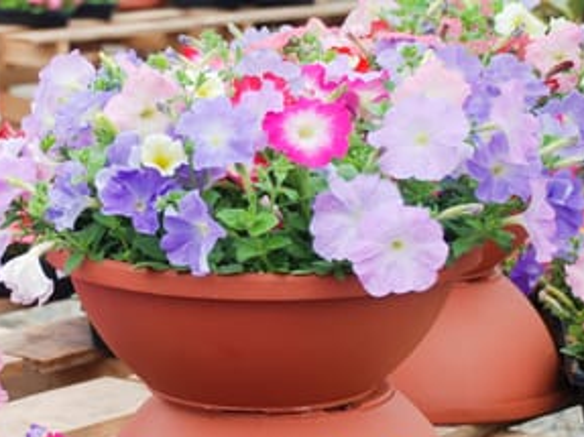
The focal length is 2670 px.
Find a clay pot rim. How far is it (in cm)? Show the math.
Pixel: (241, 281)
Edge pixels: (49, 257), (469, 273)
Size in the image = sqrt((469 - 49)^2 + (273 - 257)^2) = 420 px
Actual size: about 31.1 cm
Distance = focal length * actual size / size in the image = 2670 * 31.1 / 420 = 197.7 cm
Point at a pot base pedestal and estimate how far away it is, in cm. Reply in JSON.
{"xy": [285, 433], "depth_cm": 207.7}
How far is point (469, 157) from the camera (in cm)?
197.4
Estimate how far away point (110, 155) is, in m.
1.970
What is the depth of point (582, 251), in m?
2.581
